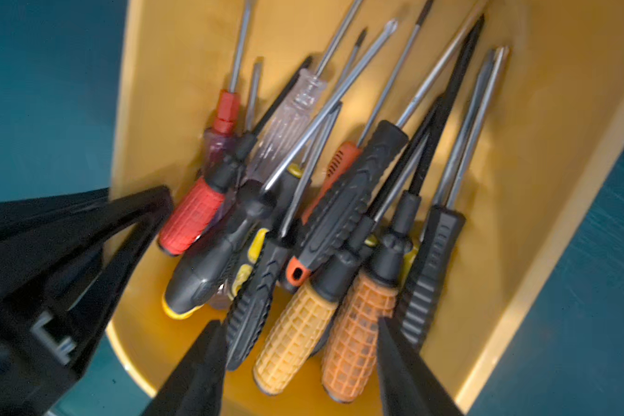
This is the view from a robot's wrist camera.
Question: Measured only along the gripper's pointing direction, how far away from the fingertips is the storage box at (x=537, y=183)?
Answer: Approximately 3.0 centimeters.

Question: Alignment to the storage box at (x=537, y=183), two components please: lateral and vertical.
Answer: Jog 8.2 centimeters right and 3.7 centimeters up.

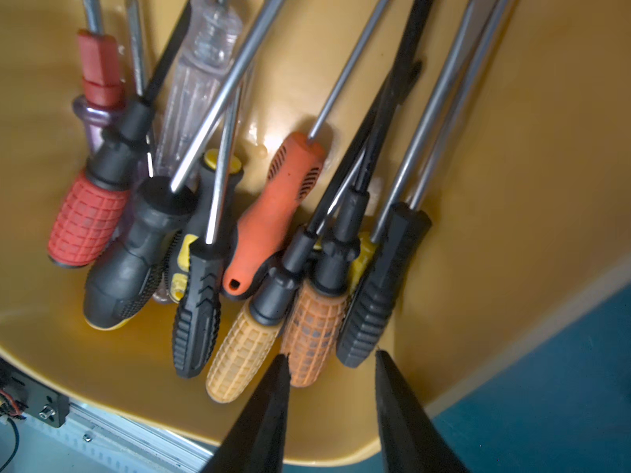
Question: Measured only along the gripper's pointing direction, how far away from the fingertips is the screwdriver at (x=296, y=164)?
Answer: Approximately 3.9 centimeters.

Question: Alignment to the screwdriver at (x=296, y=164), two components please: lateral and vertical.
Answer: Jog 1.2 centimeters left and 6.3 centimeters up.

